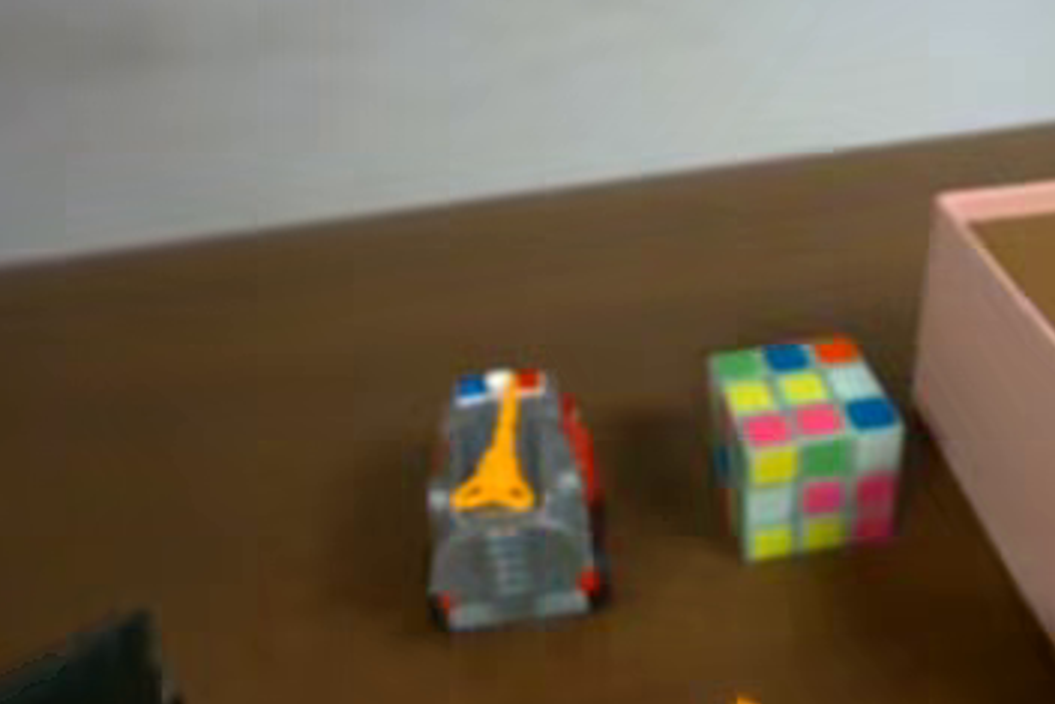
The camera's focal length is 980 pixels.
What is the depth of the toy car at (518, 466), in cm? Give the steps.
Physical size ~ 8.5 cm
Endpoints: (518, 372), (518, 621)
Size in pixels = 621 - 372 = 249 px
Distance = focal length * physical size / size in pixels = 980 * 8.5 / 249 = 33.5 cm
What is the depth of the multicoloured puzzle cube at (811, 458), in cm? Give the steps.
Physical size ~ 7.7 cm
Endpoints: (792, 341), (826, 545)
Size in pixels = sqrt((826 - 792)**2 + (545 - 341)**2) = 207 px
Distance = focal length * physical size / size in pixels = 980 * 7.7 / 207 = 36.5 cm
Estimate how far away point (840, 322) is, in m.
0.489
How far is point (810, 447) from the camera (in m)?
0.335
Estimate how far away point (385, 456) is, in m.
0.426
